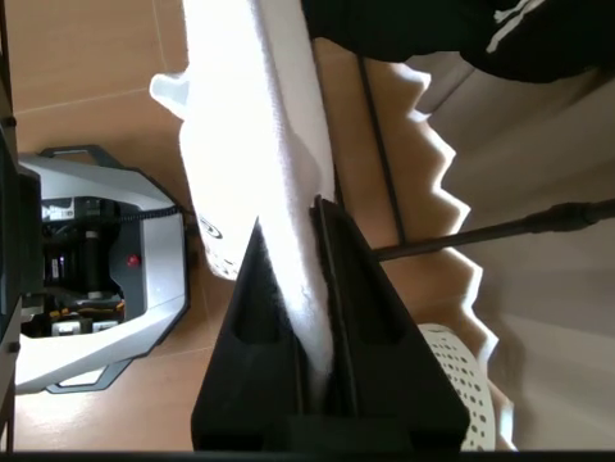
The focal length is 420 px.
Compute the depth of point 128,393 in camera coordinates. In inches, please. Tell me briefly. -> In camera coordinates, point 128,393 has a depth of 46.4 inches.
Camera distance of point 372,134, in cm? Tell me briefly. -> Along the camera's viewing axis, point 372,134 is 129.8 centimeters out.
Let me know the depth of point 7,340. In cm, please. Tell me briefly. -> The camera sees point 7,340 at a depth of 36.6 centimeters.
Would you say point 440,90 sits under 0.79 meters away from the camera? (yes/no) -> No.
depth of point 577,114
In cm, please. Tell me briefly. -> Point 577,114 appears at a camera distance of 84.0 centimeters.
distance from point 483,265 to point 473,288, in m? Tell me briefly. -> distance from point 483,265 to point 473,288 is roughly 0.077 meters
